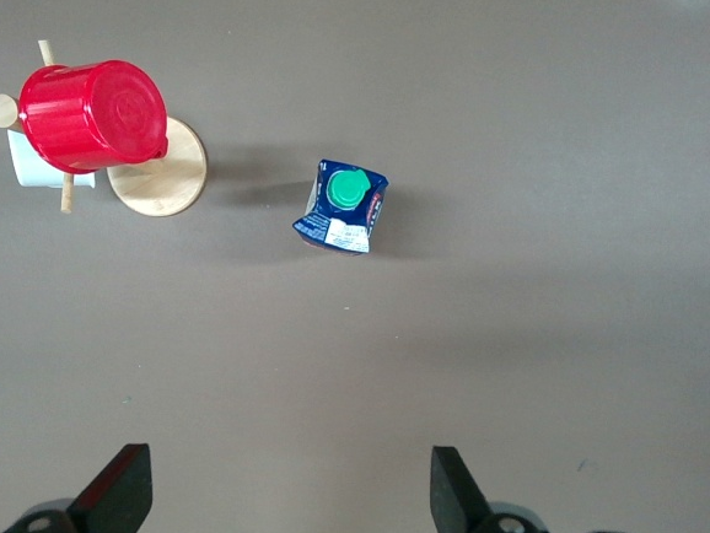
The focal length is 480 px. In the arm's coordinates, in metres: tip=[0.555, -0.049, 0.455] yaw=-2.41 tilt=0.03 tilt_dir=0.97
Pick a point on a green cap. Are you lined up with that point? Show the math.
Green cap: at (348, 186)
Going straight down, the gripper lands at: (324, 308)
Error right in the image ≈ 0.028 m
Error up in the image ≈ 0.131 m
Image right, in the arm's axes = (cos(yaw), sin(yaw)) = (cos(-2.41), sin(-2.41)) = (-0.744, -0.668)
Image up, in the arm's axes = (-sin(yaw), cos(yaw)) = (0.668, -0.744)
Move = error right × image right + error up × image up = 0.028 × (-0.744, -0.668) + 0.131 × (0.668, -0.744) = (0.067, -0.116) m
New position = tip + move = (0.555, -0.049) + (0.067, -0.116) = (0.622, -0.165) m
Length of the move = √(0.067² + (-0.116)²) = 0.134 m
Lined up (within 0.02 m)? 0.134 ≥ 0.02, so no
